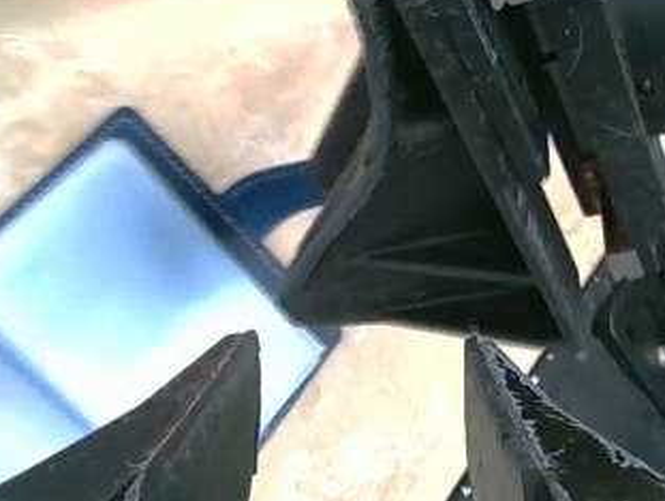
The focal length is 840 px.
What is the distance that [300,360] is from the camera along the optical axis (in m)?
0.287

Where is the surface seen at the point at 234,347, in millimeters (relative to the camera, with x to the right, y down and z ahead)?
(-16, 16, 138)

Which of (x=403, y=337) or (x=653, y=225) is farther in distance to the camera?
(x=403, y=337)

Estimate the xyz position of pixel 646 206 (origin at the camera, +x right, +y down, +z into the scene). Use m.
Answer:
(0.061, -0.008, 0.157)

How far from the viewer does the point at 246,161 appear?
0.946 ft

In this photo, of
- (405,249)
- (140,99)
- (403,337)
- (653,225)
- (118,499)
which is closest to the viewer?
(118,499)

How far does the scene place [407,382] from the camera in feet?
1.026

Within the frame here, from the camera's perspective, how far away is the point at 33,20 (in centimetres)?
25.4

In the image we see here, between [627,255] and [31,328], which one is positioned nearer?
[627,255]

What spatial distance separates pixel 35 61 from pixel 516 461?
211 mm

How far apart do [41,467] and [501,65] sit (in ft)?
0.288

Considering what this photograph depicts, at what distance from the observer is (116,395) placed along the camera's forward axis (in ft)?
0.825

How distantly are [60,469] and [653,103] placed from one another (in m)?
0.119

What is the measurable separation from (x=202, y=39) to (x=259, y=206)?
0.061 meters

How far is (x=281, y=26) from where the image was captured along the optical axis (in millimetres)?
304

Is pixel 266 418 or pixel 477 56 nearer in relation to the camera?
pixel 477 56

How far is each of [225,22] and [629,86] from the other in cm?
18.3

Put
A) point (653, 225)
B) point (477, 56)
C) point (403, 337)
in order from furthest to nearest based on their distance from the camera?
1. point (403, 337)
2. point (653, 225)
3. point (477, 56)

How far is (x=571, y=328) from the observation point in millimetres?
177

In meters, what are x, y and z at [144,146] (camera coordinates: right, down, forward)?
(-0.059, -0.033, 0.266)

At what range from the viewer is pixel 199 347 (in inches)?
10.57

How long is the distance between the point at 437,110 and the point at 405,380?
181 mm

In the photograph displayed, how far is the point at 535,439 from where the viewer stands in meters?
0.096
